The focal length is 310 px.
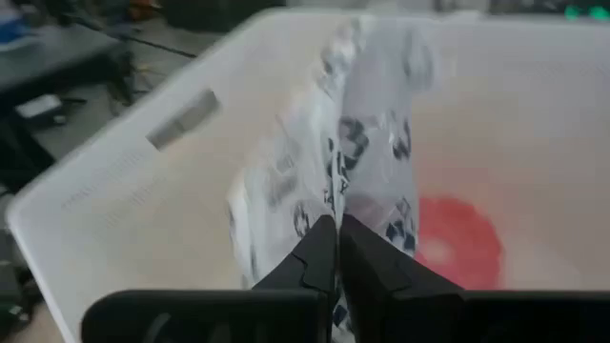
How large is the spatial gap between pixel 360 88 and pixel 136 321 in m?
0.10

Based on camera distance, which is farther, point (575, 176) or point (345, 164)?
point (575, 176)

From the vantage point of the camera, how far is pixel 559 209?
0.24 meters

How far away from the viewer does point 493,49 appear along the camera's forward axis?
20.6 cm

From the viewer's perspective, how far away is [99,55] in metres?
0.80

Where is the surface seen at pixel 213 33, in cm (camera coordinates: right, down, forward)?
(-105.2, -158.1, 348.5)

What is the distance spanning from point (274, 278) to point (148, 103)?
0.27 meters

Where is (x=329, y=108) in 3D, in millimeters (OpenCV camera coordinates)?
(8, -24, 113)

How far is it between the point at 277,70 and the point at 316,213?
27.6 centimetres

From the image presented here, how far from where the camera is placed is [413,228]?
0.435ft

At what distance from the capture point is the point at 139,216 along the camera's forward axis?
11.59 inches

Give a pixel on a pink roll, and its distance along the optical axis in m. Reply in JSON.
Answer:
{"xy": [459, 241], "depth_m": 0.309}

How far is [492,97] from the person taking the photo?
0.22 meters

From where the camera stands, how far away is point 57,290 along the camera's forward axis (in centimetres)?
20.2

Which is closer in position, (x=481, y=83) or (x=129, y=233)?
(x=481, y=83)

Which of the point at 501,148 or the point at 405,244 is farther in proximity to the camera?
the point at 501,148

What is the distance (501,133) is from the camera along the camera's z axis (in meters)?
0.23

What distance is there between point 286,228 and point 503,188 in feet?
0.74
